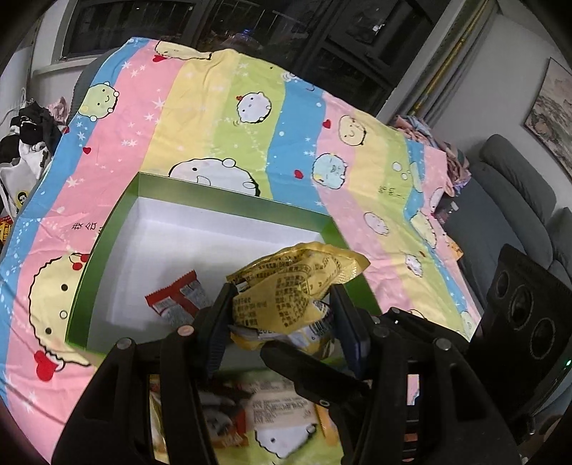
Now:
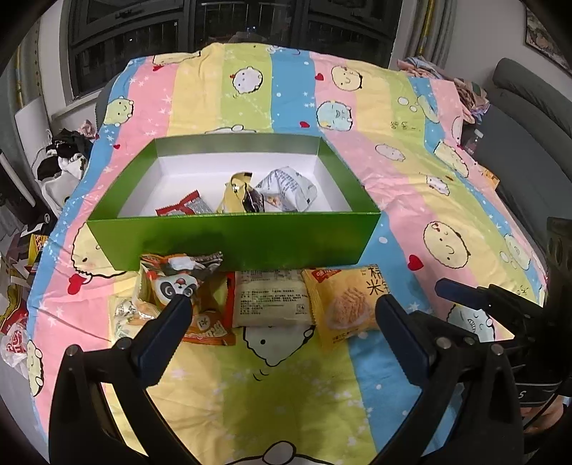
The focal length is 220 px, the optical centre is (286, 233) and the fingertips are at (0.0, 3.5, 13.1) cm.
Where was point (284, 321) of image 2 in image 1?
[294, 424]
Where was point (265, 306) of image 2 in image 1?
[278, 414]
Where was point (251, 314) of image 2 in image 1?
[264, 422]
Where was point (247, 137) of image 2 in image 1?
[251, 201]
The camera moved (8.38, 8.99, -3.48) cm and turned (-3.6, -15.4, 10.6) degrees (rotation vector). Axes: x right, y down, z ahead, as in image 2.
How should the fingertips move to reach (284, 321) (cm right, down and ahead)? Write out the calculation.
Match in image 1: (294, 424)
Lens distortion: too large to triangulate
Estimated depth ~ 18.8 cm
Right of the camera ~ -0.2 cm
Down from the camera ~ 8.0 cm
From the fingertips = (right, down, depth) - fingertips = (-0.2, 8.0, 18.8) - (0.0, 3.5, 13.1) = (-0.2, 4.5, 5.7) cm
If I closed now, would that point be between the fingertips? no
